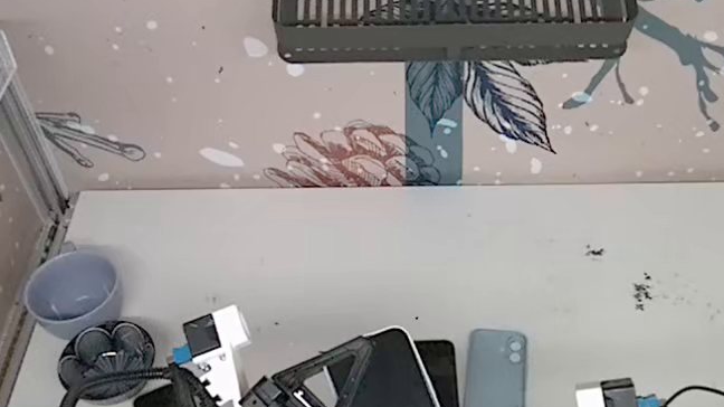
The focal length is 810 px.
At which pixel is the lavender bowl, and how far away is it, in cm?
(68, 292), 108.3 cm
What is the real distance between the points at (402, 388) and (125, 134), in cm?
77.0
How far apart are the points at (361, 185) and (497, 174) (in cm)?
21.6
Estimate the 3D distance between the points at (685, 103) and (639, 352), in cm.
38.3
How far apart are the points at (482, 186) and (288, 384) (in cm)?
71.8
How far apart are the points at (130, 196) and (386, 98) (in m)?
0.440
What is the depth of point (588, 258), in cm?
117.5
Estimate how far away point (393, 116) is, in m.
1.197
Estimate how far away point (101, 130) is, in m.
1.214
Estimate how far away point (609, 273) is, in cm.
115.5
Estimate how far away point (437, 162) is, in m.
1.260
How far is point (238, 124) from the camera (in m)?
1.215
